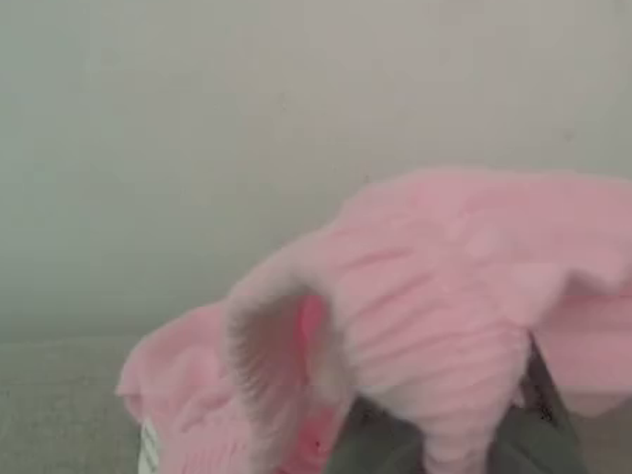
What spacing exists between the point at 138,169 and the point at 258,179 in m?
0.060

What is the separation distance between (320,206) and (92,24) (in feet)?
0.512

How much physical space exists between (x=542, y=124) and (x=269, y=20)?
176mm

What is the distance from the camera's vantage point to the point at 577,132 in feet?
1.378

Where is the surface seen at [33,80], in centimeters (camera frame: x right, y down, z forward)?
(-12.2, -6.9, 34.1)

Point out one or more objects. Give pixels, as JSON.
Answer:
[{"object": "white tag", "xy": [145, 459]}]

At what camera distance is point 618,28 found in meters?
0.370

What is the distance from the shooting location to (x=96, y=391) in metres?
0.278

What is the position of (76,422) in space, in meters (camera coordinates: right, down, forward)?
(-0.080, 0.064, 0.266)

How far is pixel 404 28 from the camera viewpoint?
0.350 m

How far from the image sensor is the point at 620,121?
1.374ft

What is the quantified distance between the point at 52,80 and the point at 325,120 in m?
0.127

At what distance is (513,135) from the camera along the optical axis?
41.2 centimetres

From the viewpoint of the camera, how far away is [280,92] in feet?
1.196

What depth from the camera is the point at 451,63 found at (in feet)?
1.209
